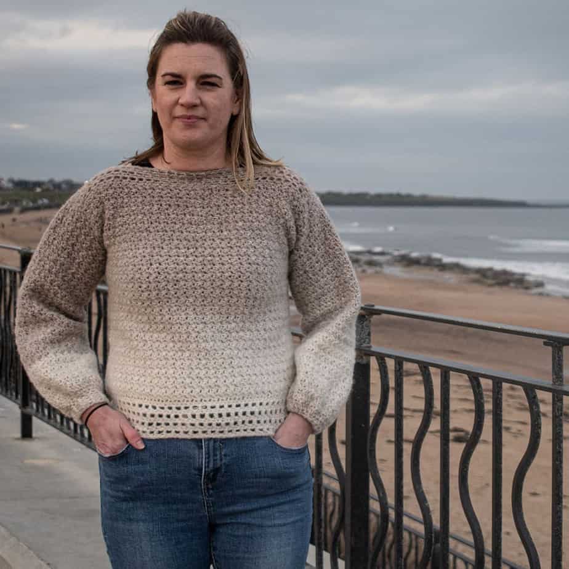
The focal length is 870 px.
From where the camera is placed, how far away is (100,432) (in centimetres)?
206

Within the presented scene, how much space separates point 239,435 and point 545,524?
16.6 feet

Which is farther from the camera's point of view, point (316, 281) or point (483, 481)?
point (483, 481)

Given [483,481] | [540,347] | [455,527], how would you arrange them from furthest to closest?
1. [540,347]
2. [483,481]
3. [455,527]

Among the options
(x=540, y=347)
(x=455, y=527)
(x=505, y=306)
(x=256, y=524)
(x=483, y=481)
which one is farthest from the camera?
(x=505, y=306)

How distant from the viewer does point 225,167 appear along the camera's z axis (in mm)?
2158

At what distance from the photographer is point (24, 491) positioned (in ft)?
15.6

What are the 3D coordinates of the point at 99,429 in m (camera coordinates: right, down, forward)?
(-0.44, 0.34, 2.07)

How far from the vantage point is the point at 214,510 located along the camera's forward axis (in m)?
2.03

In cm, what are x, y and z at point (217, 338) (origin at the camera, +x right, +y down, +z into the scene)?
(-16, 13, 204)

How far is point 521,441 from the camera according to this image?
28.4 feet

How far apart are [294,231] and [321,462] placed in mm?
1732

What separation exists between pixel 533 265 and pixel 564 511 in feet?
97.6

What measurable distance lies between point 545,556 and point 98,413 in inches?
187

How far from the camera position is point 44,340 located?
2.24m

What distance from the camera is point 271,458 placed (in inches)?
79.9

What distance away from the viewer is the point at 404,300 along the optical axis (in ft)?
76.3

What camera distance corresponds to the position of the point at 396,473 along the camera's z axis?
10.6 ft

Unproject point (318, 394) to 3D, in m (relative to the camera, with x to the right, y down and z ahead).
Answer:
(0.08, 0.26, 2.08)

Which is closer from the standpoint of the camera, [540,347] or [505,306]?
[540,347]

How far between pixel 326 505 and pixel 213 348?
309 centimetres

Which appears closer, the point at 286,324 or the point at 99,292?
the point at 286,324

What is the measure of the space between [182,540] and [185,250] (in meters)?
0.68
